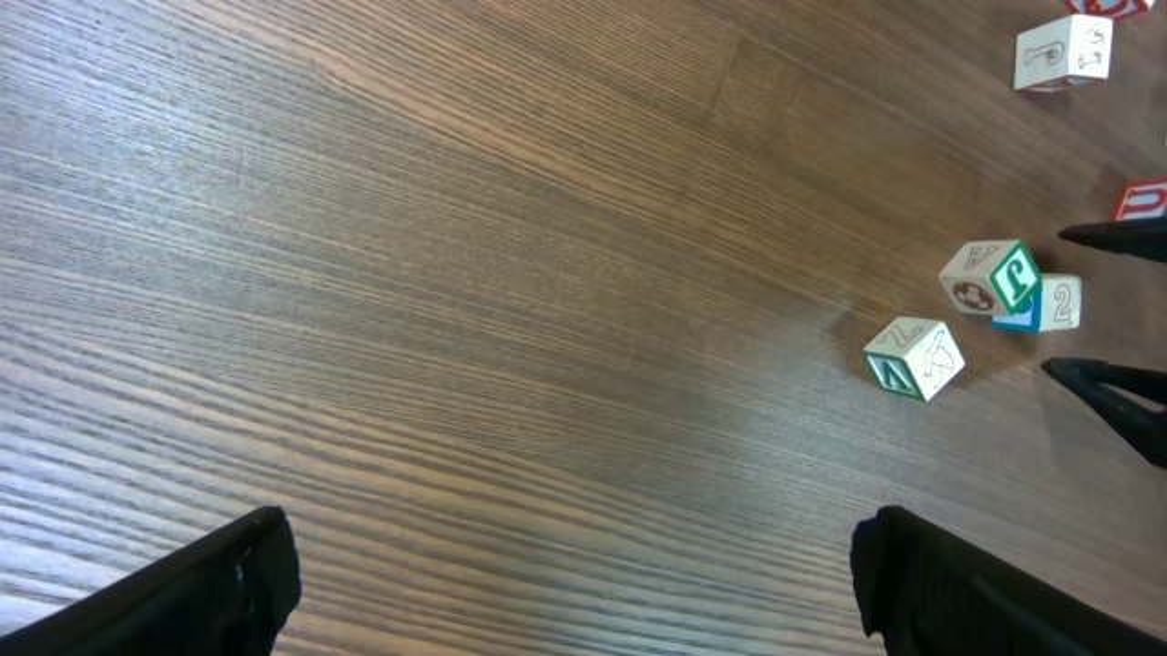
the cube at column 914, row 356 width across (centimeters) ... 4.4
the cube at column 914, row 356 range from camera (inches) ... 11.4
